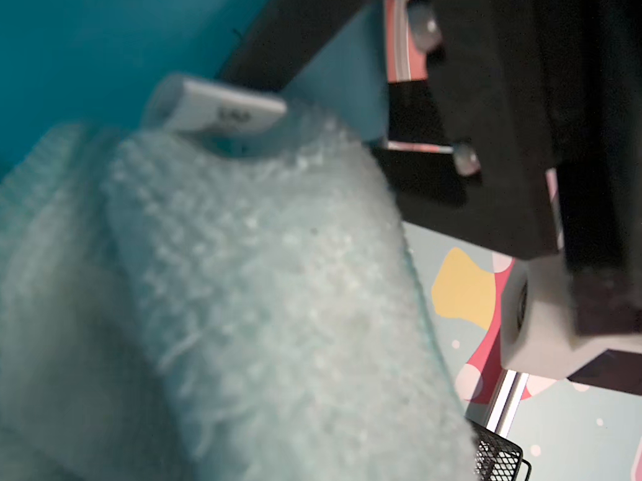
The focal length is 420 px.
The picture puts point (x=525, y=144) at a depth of 6.8 centimetres.
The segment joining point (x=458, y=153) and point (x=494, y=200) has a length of 1.1 centimetres.
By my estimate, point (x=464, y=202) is 8.0 centimetres from the camera.
